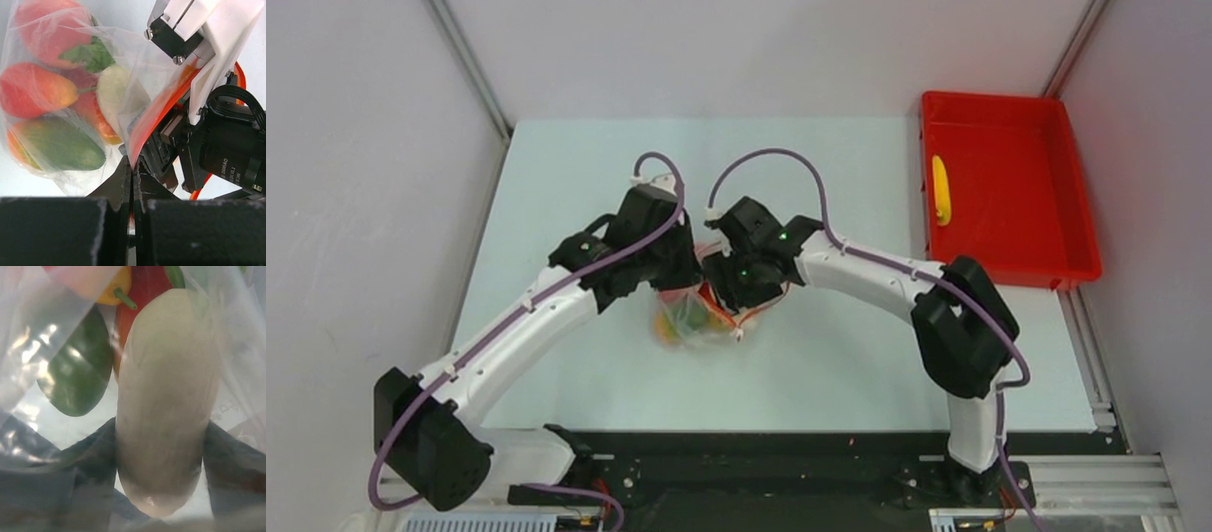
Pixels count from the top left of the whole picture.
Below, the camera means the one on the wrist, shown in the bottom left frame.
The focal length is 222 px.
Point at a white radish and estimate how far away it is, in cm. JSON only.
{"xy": [163, 390], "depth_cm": 8.9}
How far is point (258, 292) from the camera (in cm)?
16.4
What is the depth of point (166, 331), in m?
0.09
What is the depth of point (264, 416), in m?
0.20
